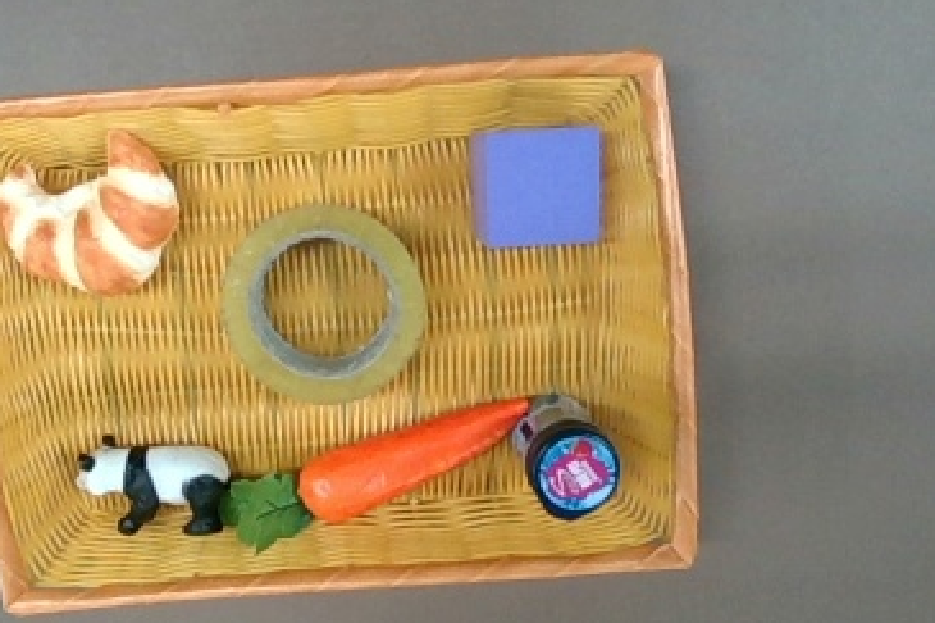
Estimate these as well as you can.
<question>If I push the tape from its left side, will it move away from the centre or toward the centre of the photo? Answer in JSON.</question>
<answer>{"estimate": "toward the centre"}</answer>
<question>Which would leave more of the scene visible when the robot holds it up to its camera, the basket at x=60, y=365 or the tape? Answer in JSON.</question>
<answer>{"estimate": "the tape"}</answer>
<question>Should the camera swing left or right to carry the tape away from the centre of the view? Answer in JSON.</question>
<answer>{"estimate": "right"}</answer>
